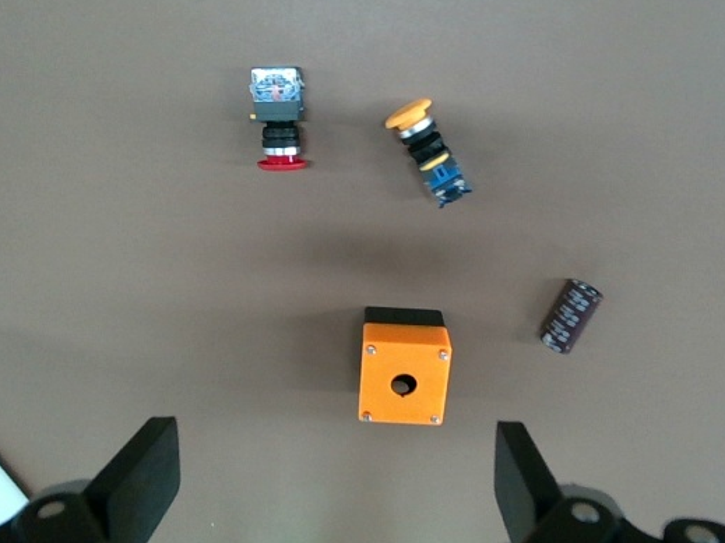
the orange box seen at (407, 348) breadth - 0.071 m
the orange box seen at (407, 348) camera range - 0.437 m
